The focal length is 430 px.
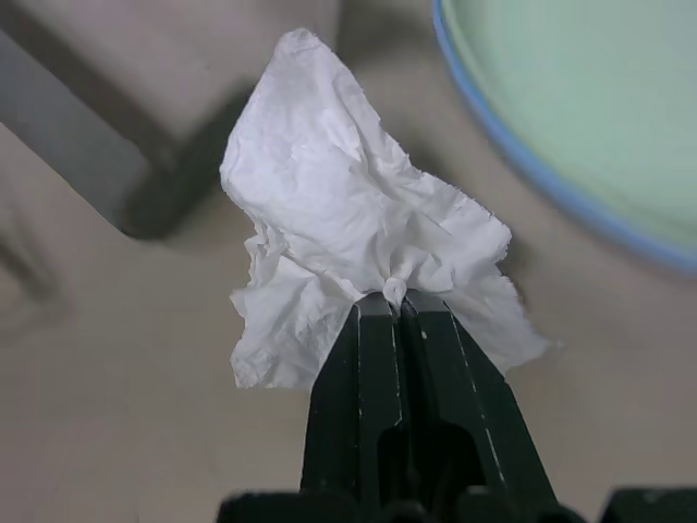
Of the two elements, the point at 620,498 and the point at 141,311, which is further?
the point at 141,311

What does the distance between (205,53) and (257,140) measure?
72mm

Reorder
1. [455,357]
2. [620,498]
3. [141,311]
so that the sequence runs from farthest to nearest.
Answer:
[141,311] → [455,357] → [620,498]

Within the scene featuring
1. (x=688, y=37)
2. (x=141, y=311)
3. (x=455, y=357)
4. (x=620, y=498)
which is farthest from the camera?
(x=688, y=37)

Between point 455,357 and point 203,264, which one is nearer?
point 455,357

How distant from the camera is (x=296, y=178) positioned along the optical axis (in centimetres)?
9.8

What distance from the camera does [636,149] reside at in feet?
0.45

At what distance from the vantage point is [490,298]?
10.9cm

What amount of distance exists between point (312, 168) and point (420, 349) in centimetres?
4.9

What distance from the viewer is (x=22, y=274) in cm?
12.9

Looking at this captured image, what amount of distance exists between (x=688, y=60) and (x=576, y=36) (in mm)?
40

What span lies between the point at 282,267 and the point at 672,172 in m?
0.13

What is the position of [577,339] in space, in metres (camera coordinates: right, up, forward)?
(0.067, -0.022, 0.122)

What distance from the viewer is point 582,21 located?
0.480 ft

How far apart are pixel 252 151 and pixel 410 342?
0.184ft

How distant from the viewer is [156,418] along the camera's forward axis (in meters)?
0.12

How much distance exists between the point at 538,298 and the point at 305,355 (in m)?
0.07

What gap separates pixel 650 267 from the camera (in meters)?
0.13

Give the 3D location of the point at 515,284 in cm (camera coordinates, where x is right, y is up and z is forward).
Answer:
(5.1, -0.7, 12.5)

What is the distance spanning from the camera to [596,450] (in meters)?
0.12

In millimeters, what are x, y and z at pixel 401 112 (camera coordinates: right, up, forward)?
(19, 49, 141)

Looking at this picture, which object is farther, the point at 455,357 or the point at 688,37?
the point at 688,37

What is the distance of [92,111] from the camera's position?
11.7 cm
